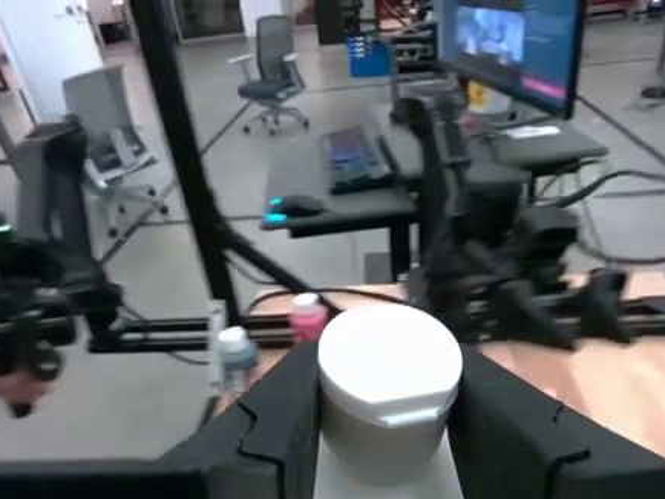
When the white cap at pixel [388, 346] and the paint bottle at pixel [235, 345] are slid together sideways, which edge of the white cap at pixel [388, 346] makes contact, left or right?
Left.
Counting sideways only, which of the paint bottle at pixel [235, 345] or the white cap at pixel [388, 346] sits farther from the right side of the frame?
The paint bottle.
After exchanging the positions of the white cap at pixel [388, 346] and the paint bottle at pixel [235, 345], would the camera see the paint bottle at pixel [235, 345] as the nearer of the two?
Yes.
